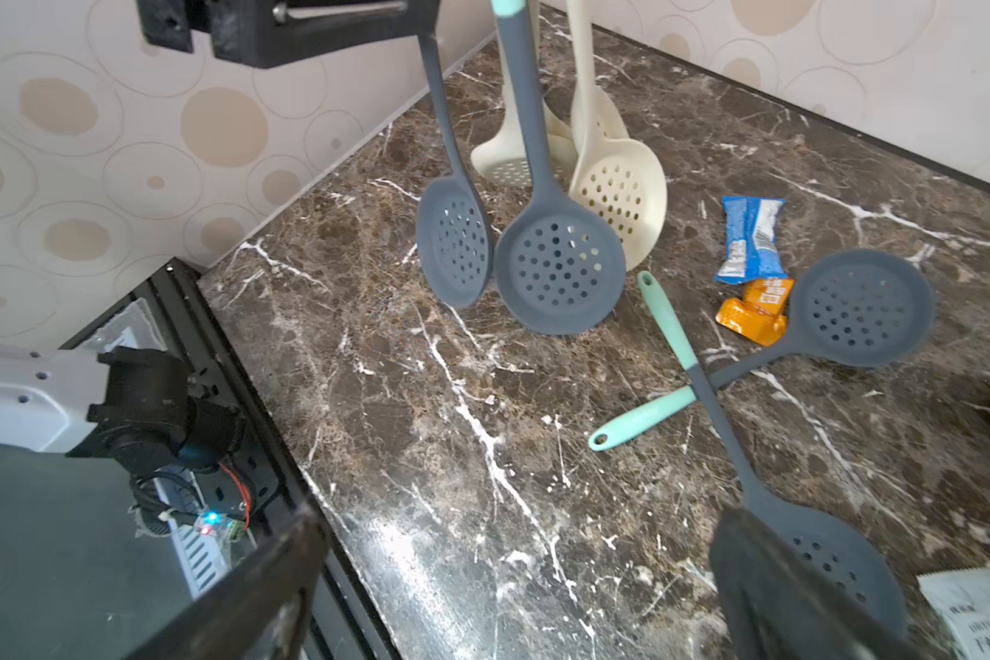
If I wanted my jaws lined up with the white packet at 975,621, how far would I slide sideways?
a: 32 cm right
b: 32 cm left
a

What forward advance puts the fingertips level with the white packet at 975,621?
a: 7 cm
b: 10 cm
c: 4 cm
d: 16 cm
b

Which vertical adjustment, up or down in the camera picture, aims the jaws straight at the white packet at 975,621?
a: up
b: down
b

